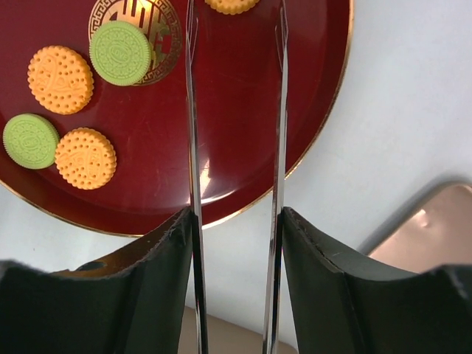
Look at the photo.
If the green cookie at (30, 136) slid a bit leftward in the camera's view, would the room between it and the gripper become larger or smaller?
larger
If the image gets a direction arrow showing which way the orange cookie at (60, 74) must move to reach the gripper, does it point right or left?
right
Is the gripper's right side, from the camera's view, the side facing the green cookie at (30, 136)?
no
